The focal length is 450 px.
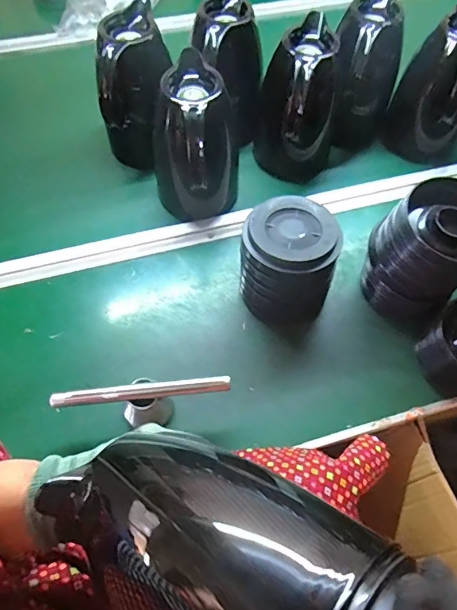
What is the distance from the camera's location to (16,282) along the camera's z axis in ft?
2.156

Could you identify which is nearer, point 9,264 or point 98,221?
point 9,264

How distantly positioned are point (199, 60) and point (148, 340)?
0.375m

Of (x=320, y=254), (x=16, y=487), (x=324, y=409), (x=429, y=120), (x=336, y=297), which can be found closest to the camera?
(x=16, y=487)

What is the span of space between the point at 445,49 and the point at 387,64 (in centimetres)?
8.4

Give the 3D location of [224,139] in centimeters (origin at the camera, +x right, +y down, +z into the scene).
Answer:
(-0.5, -23.5, 64.5)

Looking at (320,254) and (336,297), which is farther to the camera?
(336,297)

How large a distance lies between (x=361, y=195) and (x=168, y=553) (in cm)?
59.9

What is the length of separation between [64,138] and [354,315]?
0.603 metres

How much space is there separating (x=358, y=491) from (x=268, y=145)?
1.834ft

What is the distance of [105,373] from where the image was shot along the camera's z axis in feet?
1.950

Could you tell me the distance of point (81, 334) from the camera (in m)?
0.618

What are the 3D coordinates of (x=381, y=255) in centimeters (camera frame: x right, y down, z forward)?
(20.0, -6.5, 58.5)

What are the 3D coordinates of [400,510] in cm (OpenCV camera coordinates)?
(23.2, 27.8, 60.0)

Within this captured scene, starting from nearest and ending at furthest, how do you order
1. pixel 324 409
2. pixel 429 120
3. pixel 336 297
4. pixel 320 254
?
pixel 320 254
pixel 324 409
pixel 336 297
pixel 429 120

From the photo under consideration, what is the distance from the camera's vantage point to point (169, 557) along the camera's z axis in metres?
0.377

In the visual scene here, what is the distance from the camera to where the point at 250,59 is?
0.686m

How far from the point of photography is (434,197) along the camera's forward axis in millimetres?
546

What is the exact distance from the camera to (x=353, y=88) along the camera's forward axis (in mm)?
677

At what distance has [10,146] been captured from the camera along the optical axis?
33.18 inches

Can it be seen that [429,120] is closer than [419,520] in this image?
No

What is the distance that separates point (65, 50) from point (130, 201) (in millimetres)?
359

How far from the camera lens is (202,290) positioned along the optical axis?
2.127 feet
